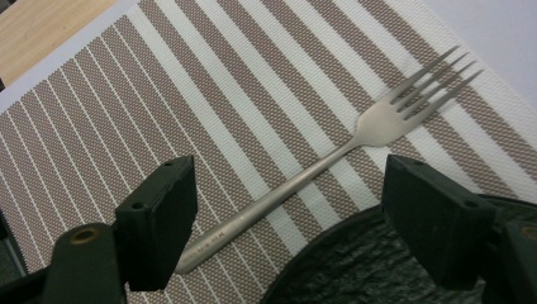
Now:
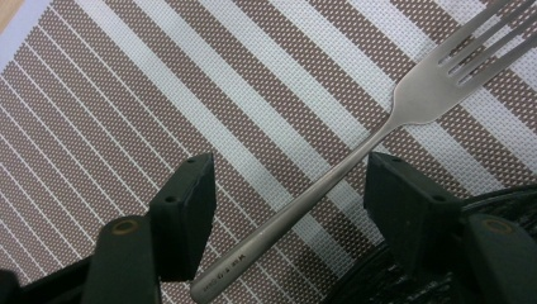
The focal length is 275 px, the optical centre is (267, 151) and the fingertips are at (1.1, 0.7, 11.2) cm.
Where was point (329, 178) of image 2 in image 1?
[300, 180]
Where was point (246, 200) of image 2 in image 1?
[233, 189]
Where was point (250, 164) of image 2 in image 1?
[241, 160]
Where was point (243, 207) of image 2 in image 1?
[230, 194]
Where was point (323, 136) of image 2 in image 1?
[301, 146]
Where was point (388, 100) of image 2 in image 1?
[353, 126]
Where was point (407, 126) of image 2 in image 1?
[365, 146]
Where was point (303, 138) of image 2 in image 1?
[285, 146]
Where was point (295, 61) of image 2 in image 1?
[288, 88]
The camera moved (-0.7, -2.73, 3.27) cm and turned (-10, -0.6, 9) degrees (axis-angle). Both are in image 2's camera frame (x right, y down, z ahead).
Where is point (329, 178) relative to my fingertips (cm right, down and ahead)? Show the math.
Same point in image 1: (300, 180)
Lens distortion: small
Without the rotation = (300, 180) rotated by (10, 0.6, -9) degrees = (303, 126)
Shift in y = 126 - 178 = -52 px
Pixels from centre = 126 - 151 = -25 px
Depth = (focal length * move down - pixels from centre * move ahead) / shift = (275 * (-2.73) - (-25) * 3.27) / (-52) = (-750.75 - (-81.75)) / (-52) = -669 / (-52) = 12.9 cm
Right of the camera = (x - centre x) * depth / focal length = (329 - 267) * 12.9 / 275 = 2.9 cm
Down from the camera = (y - centre y) * depth / focal length = (178 - 151) * 12.9 / 275 = 1.3 cm
From the fingertips = (right, down, depth) - fingertips = (2.9, 1.3, 12.9) - (1.1, 0.7, 11.2) = (1.8, 0.6, 1.7) cm
Between the fingers? maybe
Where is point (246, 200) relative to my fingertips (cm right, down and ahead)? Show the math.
Same point in image 1: (233, 189)
Lens distortion: small
Without the rotation = (233, 189) rotated by (10, 0.6, -9) degrees = (239, 146)
Shift in y = 146 - 200 = -54 px
Pixels from centre = 146 - 151 = -5 px
Depth = (focal length * move down - pixels from centre * move ahead) / shift = (275 * (-2.73) - (-5) * 3.27) / (-54) = (-750.75 - (-16.35)) / (-54) = -734.4 / (-54) = 13.6 cm
Right of the camera = (x - centre x) * depth / focal length = (246 - 267) * 13.6 / 275 = -1.0 cm
Down from the camera = (y - centre y) * depth / focal length = (200 - 151) * 13.6 / 275 = 2.4 cm
From the fingertips = (right, down, depth) - fingertips = (-1.0, 2.4, 13.6) - (1.1, 0.7, 11.2) = (-2.1, 1.7, 2.4) cm
Between the fingers? no
